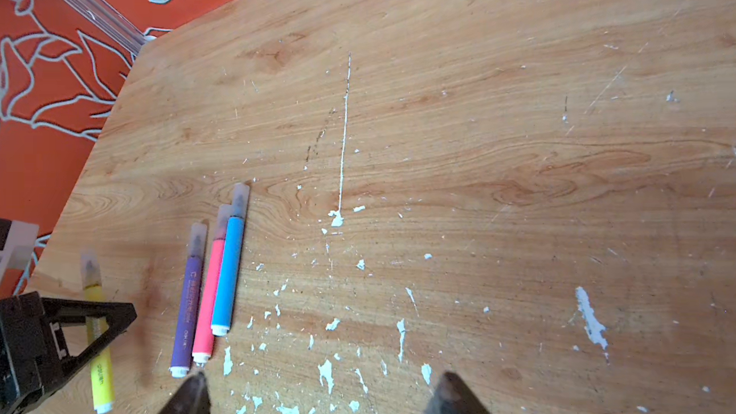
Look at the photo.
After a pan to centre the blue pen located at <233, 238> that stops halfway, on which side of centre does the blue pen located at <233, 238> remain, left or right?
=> Left
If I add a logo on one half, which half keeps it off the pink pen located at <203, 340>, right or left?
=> Right
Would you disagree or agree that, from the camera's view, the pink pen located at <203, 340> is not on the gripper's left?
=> Disagree
